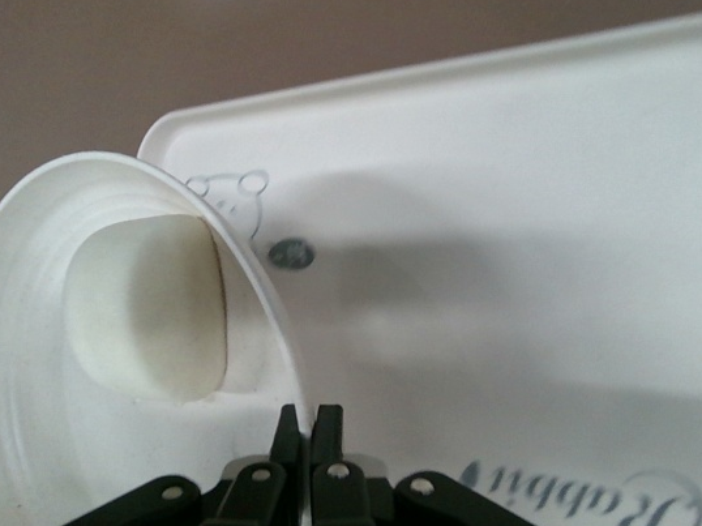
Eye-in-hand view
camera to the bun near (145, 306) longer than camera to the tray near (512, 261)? no
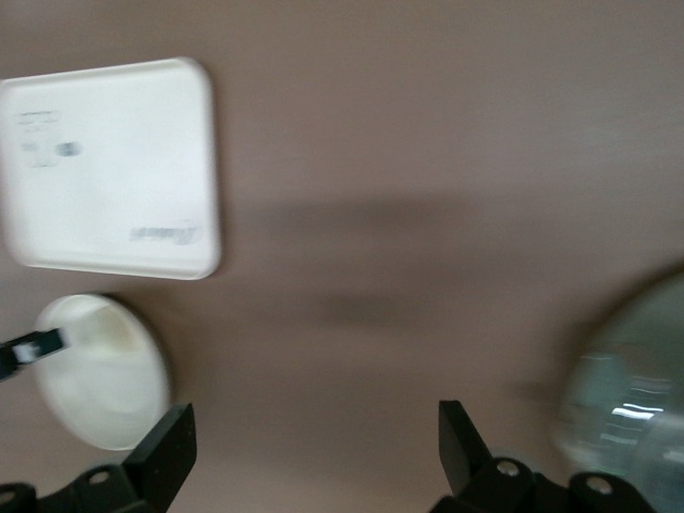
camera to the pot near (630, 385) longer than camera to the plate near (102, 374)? no
